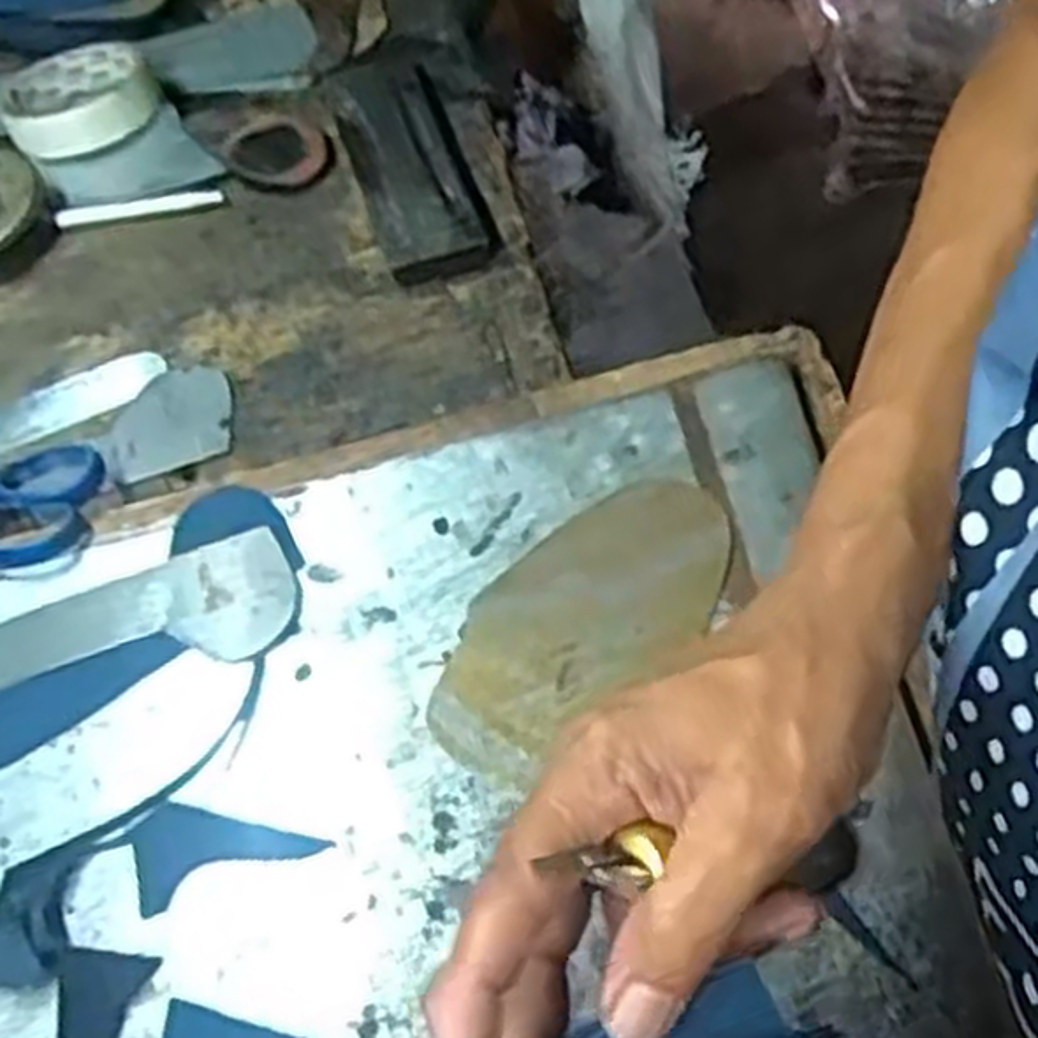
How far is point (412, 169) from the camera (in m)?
0.686
